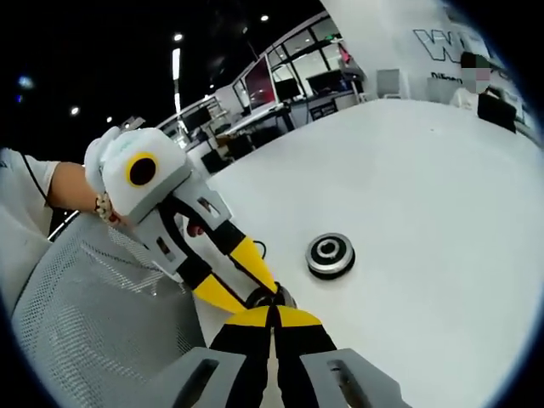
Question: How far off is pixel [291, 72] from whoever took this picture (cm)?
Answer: It's 311.4 cm away.

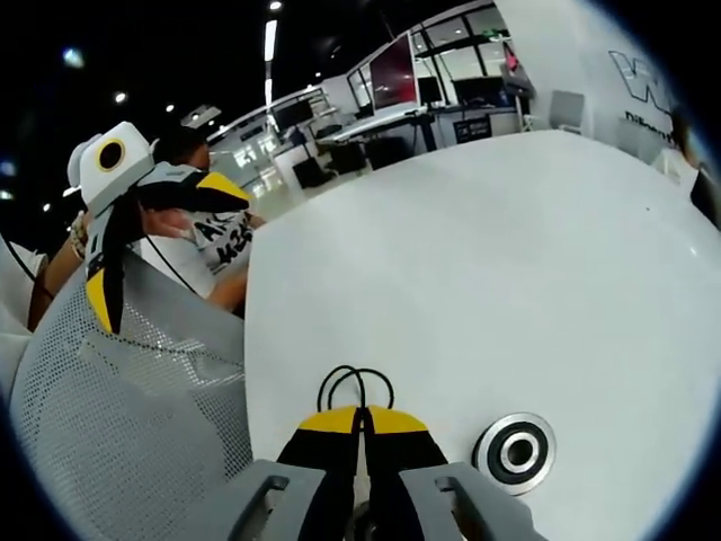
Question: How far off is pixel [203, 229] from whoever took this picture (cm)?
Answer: It's 50.9 cm away.

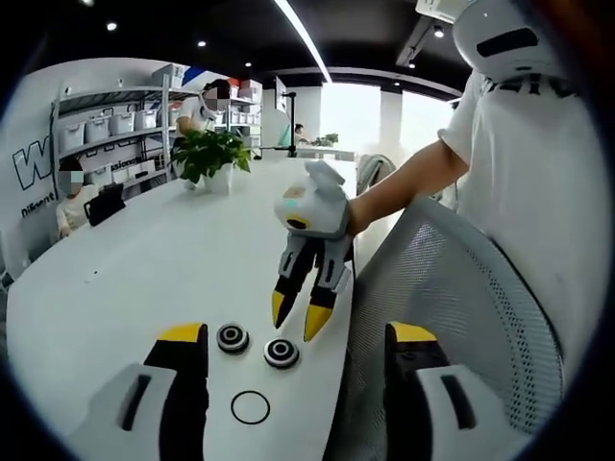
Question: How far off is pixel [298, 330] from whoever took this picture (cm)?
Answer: It's 26.4 cm away.

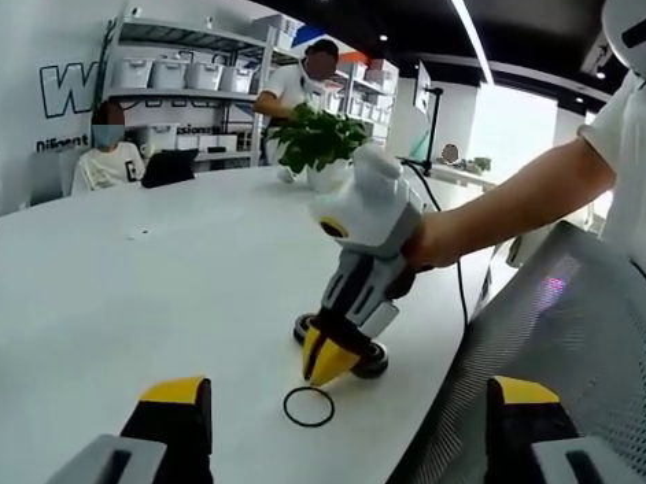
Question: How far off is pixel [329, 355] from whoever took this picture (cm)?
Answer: It's 22.6 cm away.

